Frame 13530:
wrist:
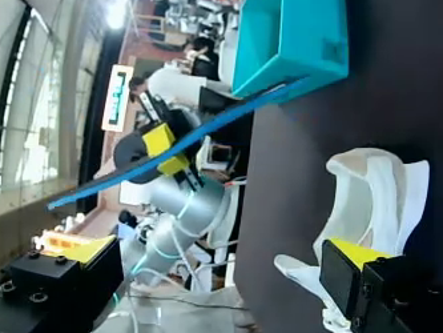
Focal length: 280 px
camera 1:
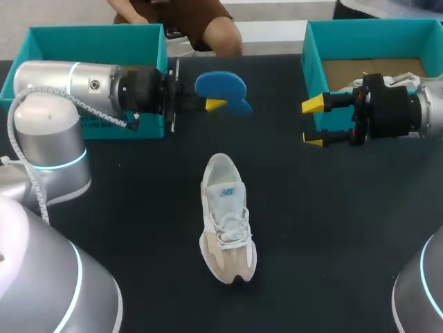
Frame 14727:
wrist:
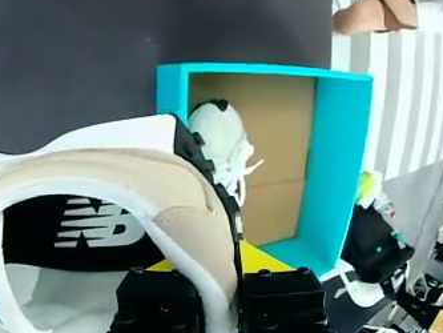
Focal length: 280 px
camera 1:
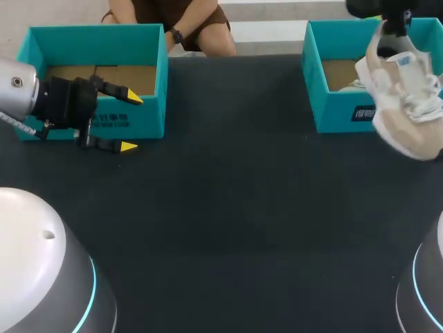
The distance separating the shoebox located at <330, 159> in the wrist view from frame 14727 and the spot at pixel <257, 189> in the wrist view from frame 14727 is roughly 0.15 meters.
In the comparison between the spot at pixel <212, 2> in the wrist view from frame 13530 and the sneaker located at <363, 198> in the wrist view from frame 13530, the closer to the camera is the sneaker located at <363, 198> in the wrist view from frame 13530.
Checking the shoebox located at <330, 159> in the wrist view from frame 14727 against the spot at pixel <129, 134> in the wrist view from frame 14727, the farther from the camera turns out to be the shoebox located at <330, 159> in the wrist view from frame 14727.
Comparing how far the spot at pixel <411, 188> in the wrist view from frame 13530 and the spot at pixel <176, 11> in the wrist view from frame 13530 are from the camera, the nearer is the spot at pixel <411, 188> in the wrist view from frame 13530.
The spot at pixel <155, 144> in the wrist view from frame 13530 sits 0.26 meters from the camera.
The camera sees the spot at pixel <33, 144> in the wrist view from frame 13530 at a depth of 5.82 meters.
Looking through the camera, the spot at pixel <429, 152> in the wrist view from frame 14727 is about 2.35 meters away.
